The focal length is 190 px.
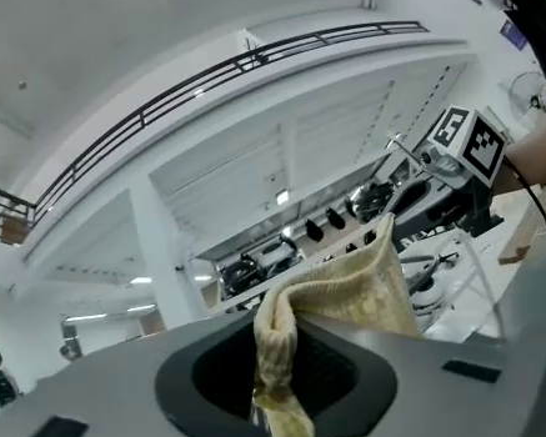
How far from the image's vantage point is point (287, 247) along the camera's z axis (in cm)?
143.6

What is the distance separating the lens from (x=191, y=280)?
124.9 cm

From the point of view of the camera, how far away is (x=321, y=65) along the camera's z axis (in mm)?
1665

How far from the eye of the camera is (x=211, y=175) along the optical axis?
235.3 cm

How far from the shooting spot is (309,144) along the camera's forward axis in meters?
2.693

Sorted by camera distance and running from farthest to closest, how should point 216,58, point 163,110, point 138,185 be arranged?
point 216,58, point 163,110, point 138,185

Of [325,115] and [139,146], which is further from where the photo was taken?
[325,115]

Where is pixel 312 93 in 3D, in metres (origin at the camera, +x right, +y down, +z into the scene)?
(0.387, -1.195, 1.576)

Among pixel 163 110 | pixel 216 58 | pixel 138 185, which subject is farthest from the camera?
pixel 216 58

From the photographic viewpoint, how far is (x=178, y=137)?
151.9 cm

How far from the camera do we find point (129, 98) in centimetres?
234.6

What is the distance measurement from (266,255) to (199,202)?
5.977 ft

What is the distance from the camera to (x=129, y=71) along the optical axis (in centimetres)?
223.2

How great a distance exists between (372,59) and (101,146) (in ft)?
11.782

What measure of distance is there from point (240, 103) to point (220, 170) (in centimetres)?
98.3

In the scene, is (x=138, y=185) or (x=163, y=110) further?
(x=163, y=110)

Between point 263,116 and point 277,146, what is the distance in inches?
35.35

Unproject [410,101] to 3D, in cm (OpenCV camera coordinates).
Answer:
(253.5, -212.7, 268.5)

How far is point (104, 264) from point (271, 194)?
3390 millimetres

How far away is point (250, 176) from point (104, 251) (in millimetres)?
2635

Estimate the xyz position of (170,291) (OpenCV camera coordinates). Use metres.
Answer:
(-0.681, 0.493, 1.120)

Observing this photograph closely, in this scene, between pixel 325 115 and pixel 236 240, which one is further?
pixel 325 115

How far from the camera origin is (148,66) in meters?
2.313
